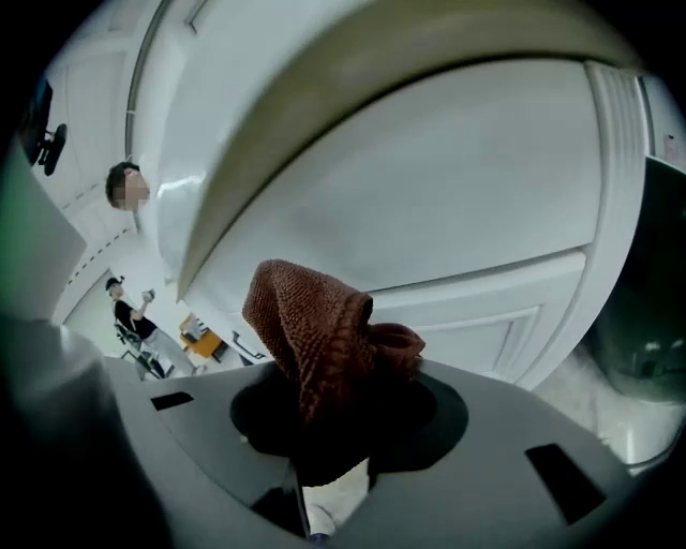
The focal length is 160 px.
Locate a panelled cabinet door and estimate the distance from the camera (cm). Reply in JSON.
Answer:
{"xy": [473, 310], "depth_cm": 10.0}

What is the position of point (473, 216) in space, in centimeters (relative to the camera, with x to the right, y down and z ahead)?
(6.2, -2.7, 6.5)

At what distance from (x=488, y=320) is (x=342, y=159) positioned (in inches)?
5.85

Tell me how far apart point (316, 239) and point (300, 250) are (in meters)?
0.018

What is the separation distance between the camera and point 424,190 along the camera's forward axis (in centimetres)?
6.6

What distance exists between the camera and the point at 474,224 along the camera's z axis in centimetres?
6.7

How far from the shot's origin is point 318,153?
0.067m

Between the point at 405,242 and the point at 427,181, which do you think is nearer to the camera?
the point at 427,181

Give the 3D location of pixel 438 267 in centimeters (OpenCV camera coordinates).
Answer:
(5.5, -0.3, 9.0)

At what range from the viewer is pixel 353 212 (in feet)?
0.276

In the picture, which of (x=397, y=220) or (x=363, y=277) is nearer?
(x=397, y=220)

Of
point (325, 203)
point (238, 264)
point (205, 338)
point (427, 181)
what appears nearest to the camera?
point (427, 181)

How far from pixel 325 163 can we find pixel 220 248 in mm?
143

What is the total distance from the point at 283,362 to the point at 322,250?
0.233ft

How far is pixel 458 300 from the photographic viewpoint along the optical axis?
0.099 metres

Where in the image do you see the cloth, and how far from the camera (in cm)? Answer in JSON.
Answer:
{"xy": [322, 334], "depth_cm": 6.5}

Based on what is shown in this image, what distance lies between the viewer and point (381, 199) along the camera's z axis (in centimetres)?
7.5

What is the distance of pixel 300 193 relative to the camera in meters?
0.084

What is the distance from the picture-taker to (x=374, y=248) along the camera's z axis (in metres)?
0.095
